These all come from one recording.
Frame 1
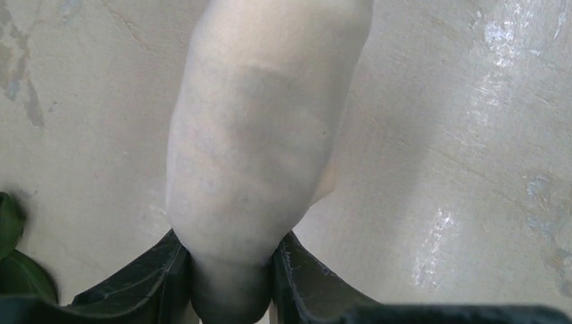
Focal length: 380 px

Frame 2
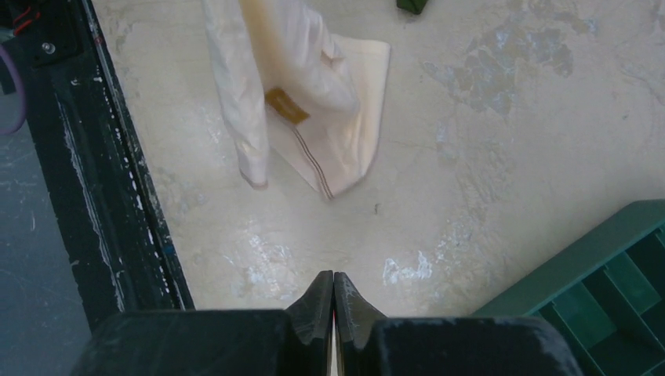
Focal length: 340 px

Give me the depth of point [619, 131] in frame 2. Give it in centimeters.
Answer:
38.8 cm
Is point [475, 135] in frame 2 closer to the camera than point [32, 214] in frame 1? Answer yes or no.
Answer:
no
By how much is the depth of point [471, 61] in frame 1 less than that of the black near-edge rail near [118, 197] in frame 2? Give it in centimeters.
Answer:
21.3 cm
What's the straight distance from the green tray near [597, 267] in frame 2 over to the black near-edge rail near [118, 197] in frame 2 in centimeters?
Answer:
53.5 cm
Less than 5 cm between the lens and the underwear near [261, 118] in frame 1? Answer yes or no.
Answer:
no
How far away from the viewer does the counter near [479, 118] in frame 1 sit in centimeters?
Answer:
22.1 cm
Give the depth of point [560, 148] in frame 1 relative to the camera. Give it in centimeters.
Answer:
21.9 cm
